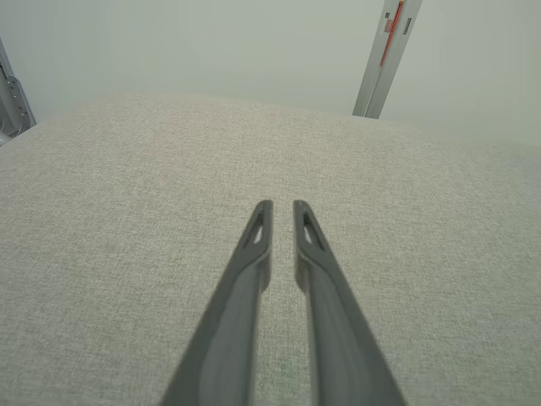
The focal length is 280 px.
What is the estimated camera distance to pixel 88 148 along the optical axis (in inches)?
11.35

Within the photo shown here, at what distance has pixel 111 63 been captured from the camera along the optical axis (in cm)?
71.1

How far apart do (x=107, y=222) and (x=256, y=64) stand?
1.976 ft

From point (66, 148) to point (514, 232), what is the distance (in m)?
0.455

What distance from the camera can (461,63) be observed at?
632 millimetres

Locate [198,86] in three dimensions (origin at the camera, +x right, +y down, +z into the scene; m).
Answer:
(-0.193, -0.316, 0.729)

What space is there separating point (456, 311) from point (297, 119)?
0.295 m

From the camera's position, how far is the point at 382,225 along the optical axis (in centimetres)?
23.5

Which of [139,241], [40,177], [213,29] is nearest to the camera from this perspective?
[139,241]

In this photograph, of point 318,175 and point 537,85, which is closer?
point 318,175

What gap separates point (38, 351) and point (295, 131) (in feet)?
1.029

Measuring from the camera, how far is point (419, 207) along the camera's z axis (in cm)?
25.8

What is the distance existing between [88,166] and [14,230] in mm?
85

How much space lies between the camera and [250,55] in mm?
670

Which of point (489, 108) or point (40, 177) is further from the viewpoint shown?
point (489, 108)

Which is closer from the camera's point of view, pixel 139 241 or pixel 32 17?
pixel 139 241

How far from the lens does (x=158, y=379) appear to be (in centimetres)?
14.8

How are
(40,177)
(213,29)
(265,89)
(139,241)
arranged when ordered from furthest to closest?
(265,89)
(213,29)
(40,177)
(139,241)

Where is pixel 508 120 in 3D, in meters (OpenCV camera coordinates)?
(0.645, -0.222, 0.707)

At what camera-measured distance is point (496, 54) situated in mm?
611

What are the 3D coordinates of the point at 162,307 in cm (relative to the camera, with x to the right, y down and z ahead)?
(-6.7, 6.5, 17.3)

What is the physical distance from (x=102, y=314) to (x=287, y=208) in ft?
0.495

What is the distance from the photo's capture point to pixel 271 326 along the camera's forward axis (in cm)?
17.0
